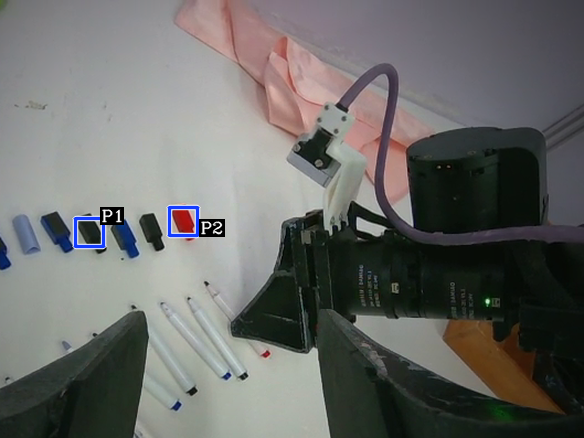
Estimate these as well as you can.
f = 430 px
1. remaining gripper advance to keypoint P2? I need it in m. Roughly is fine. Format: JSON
{"result_m": 0.21}
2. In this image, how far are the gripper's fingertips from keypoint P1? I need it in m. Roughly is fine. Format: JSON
{"result_m": 0.24}
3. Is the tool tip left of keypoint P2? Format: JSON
{"result": false}
